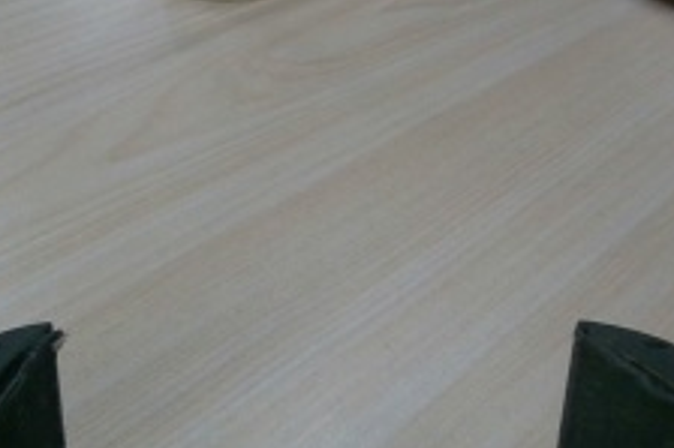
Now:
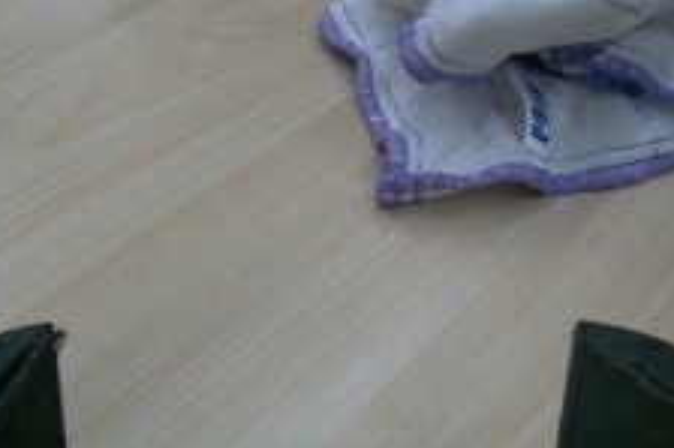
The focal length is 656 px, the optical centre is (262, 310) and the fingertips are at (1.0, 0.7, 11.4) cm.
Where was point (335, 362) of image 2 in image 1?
[376, 382]
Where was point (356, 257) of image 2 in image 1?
[399, 286]
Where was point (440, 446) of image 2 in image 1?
out of view
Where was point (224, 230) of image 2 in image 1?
[275, 252]
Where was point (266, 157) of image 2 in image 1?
[317, 188]
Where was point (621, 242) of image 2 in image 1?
[646, 292]
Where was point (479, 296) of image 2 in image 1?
[513, 332]
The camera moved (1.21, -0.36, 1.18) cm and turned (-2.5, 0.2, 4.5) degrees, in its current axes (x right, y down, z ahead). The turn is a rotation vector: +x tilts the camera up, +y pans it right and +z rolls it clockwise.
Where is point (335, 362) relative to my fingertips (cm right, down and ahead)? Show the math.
Same point in image 1: (376, 382)
Lens distortion: small
With the camera's turn undone = (376, 382) rotated by (2.5, -0.2, -4.5) degrees = (377, 344)
Shift in x = 377 - 335 = 42 px
Pixels from centre = 377 - 262 = 115 px
Depth = (focal length * move right - pixels from centre * move ahead) / shift = (656 * 1.21 - 115 * 1.18) / 42 = (793.76 - 135.7) / 42 = 658.06 / 42 = 15.7 cm
Right of the camera = (x - centre x) * depth / focal length = (335 - 262) * 15.7 / 656 = 1.7 cm
Down from the camera = (y - centre y) * depth / focal length = (362 - 310) * 15.7 / 656 = 1.2 cm
Offset = (right, down, depth) - fingertips = (1.7, 1.2, 15.7) - (1.0, 0.7, 11.4) = (0.7, 0.5, 4.3) cm
Between the fingers? no
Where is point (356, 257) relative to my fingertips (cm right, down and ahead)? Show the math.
Same point in image 1: (399, 286)
Lens distortion: small
With the camera's turn undone = (399, 286) rotated by (2.5, -0.2, -4.5) degrees = (394, 247)
Shift in x = 394 - 356 = 38 px
Pixels from centre = 394 - 262 = 132 px
Depth = (focal length * move right - pixels from centre * move ahead) / shift = (656 * 1.21 - 132 * 1.18) / 38 = (793.76 - 155.76) / 38 = 638 / 38 = 16.8 cm
Right of the camera = (x - centre x) * depth / focal length = (356 - 262) * 16.8 / 656 = 2.4 cm
Down from the camera = (y - centre y) * depth / focal length = (257 - 310) * 16.8 / 656 = -1.4 cm
Offset = (right, down, depth) - fingertips = (2.4, -1.4, 16.8) - (1.0, 0.7, 11.4) = (1.4, -2.1, 5.4) cm
Between the fingers? no
